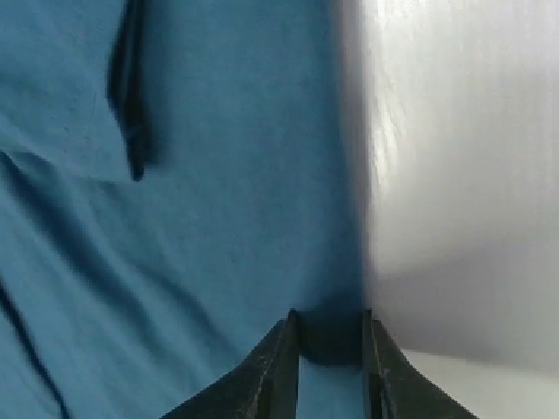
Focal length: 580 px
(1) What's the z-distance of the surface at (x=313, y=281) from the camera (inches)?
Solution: 5.7
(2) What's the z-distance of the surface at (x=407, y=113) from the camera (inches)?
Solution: 4.6
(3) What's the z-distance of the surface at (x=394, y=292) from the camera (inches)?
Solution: 5.4
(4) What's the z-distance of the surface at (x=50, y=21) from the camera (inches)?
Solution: 5.5
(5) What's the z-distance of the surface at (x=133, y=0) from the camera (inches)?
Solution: 5.1
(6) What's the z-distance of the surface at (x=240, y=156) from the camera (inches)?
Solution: 5.4
